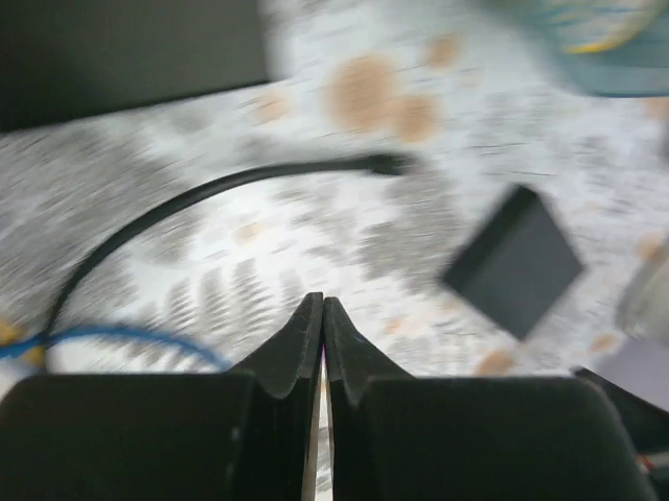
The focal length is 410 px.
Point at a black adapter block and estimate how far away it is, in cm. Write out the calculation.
Location: (518, 265)
Edge pixels: (480, 309), (554, 222)
Size in the image = √((554 - 480)² + (309 - 222)²) = 114 px
Actual size ≈ 9.2 cm
Depth = focal length · actual size / size in the image = 410 · 9.2 / 114 = 33.1 cm
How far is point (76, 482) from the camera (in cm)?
2.8
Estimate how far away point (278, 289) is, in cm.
25.5
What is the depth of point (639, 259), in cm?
53.2
